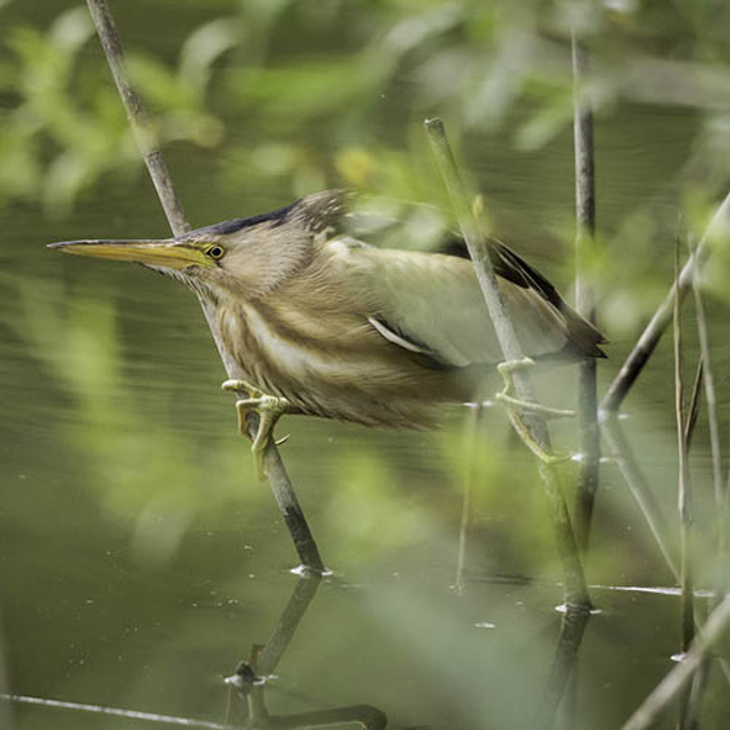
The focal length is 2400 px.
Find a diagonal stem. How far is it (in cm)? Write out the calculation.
Pixel: (513, 355)
Endpoints: (438, 123), (587, 605)
Span in the image = √((587 - 438)² + (605 - 123)²) = 505 px
True span ≈ 23.0 cm
Depth = focal length × true span / span in the image = 2400 × 23.0 / 505 = 109.3 cm
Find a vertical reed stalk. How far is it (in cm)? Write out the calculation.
Pixel: (584, 300)
Endpoints: (575, 37), (584, 558)
Span in the image = √((584 - 575)² + (558 - 37)²) = 521 px
True span ≈ 27.1 cm
Depth = focal length × true span / span in the image = 2400 × 27.1 / 521 = 124.8 cm
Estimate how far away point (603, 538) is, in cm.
122.9
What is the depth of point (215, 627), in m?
1.117
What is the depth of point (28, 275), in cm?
157.3
